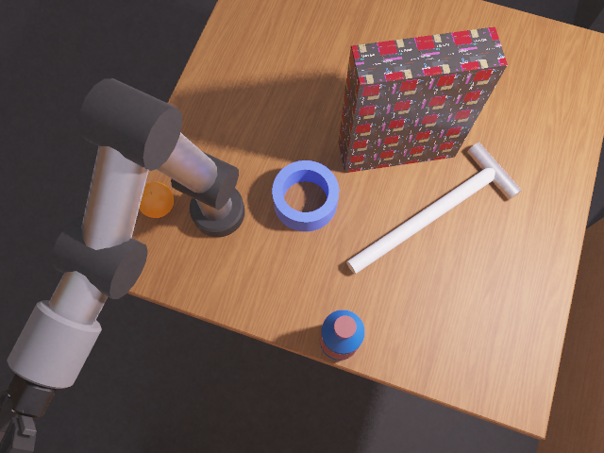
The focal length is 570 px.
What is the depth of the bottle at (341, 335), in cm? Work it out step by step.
Physical size ≈ 5.9 cm
Edge pixels: (321, 330), (362, 340)
Size in the image = √((362 - 321)² + (340 - 330)²) = 42 px
Distance = focal length × physical size / size in the image = 570 × 5.9 / 42 = 80.1 cm
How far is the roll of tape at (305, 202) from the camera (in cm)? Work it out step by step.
Physical size ≈ 11.8 cm
Edge pixels: (305, 160), (305, 231)
Size in the image = 231 - 160 = 71 px
Distance = focal length × physical size / size in the image = 570 × 11.8 / 71 = 94.7 cm
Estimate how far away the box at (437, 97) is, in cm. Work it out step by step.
Physical size ≈ 21.8 cm
Edge pixels: (342, 110), (493, 90)
Size in the image = √((493 - 342)² + (110 - 90)²) = 152 px
Distance = focal length × physical size / size in the image = 570 × 21.8 / 152 = 81.8 cm
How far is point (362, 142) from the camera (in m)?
0.890
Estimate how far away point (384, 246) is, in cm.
92.2
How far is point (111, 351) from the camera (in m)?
1.762
